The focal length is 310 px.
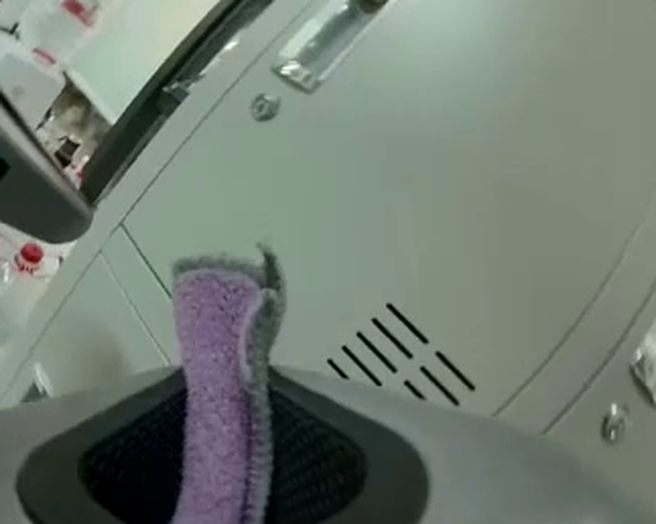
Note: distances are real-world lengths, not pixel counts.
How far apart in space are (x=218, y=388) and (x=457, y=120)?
179 mm

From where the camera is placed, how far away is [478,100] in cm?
16.7

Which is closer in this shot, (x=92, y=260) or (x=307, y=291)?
(x=307, y=291)

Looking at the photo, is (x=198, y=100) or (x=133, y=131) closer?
(x=198, y=100)

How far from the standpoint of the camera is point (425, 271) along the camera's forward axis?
16.9cm

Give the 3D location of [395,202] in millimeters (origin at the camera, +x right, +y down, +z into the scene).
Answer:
(37, -32, 172)

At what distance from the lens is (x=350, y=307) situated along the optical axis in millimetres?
173

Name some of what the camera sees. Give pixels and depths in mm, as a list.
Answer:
- cloth [224,313]: 93 mm

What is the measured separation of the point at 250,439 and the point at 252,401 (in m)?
0.01

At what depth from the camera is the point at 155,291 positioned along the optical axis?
18.9 cm

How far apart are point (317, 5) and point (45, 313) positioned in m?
0.36

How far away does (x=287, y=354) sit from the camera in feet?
0.58

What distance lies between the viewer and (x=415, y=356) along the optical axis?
168 millimetres

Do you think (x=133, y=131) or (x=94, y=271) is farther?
(x=133, y=131)

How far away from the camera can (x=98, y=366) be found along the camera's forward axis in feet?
0.64

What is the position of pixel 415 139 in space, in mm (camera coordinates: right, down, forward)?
(52, -68, 172)

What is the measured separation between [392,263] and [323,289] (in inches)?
1.57

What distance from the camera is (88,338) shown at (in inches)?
7.73
